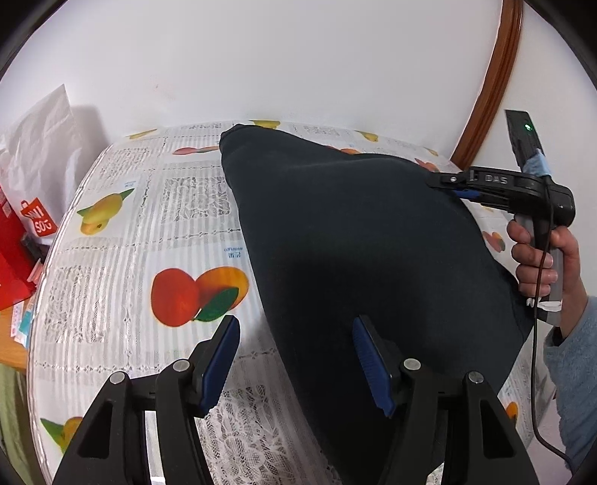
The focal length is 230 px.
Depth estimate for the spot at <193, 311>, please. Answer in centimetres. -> ~15.6 cm.
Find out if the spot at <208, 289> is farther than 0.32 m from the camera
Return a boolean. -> False
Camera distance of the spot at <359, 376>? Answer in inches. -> ~4.1 in.
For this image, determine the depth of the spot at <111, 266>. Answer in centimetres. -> ~16.1 cm.
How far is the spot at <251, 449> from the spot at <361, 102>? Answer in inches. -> ~23.3 in.
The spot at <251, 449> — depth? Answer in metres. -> ~0.098 m.
